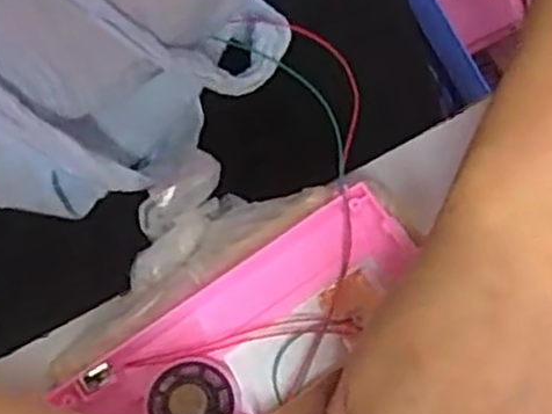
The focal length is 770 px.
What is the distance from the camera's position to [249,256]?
281 millimetres

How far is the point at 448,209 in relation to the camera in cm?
22.4

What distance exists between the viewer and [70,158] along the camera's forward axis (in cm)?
29.7

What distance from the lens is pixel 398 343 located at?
0.663 ft

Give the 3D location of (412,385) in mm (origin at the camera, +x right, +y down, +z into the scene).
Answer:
(35, 46, 190)

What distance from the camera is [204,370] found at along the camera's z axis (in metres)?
0.269

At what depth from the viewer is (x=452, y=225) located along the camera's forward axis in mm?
219

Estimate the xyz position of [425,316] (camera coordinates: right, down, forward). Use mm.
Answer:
(40, 29, 200)

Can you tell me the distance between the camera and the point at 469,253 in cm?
20.7

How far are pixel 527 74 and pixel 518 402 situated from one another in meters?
0.097

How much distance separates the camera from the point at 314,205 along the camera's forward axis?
281 millimetres

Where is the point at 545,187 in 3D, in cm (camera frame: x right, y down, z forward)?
(7.6, -0.5, 20.7)

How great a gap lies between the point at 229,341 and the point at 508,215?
0.115m

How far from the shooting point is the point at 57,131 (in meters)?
0.279
